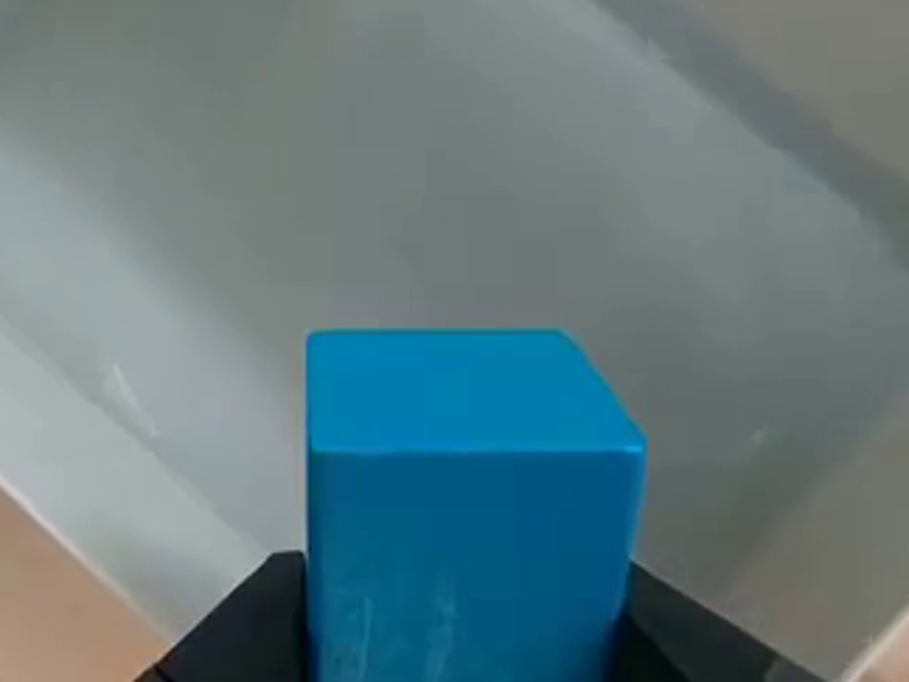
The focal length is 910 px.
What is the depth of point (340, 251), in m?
0.186
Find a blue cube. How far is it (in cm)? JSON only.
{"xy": [475, 433], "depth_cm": 8.1}
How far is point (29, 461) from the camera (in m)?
0.191
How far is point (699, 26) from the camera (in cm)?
17.5
